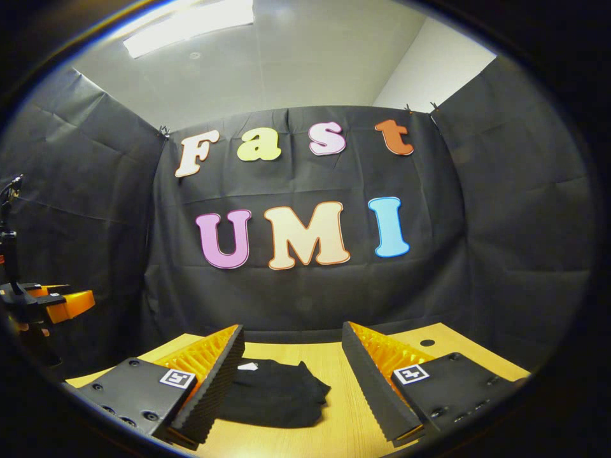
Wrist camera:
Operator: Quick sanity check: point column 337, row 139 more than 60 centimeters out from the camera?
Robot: yes
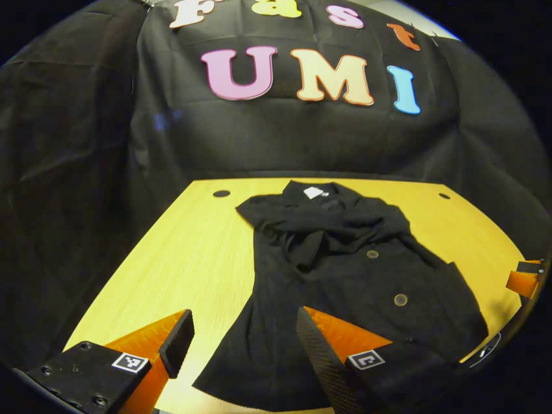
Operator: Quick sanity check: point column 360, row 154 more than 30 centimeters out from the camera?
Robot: yes
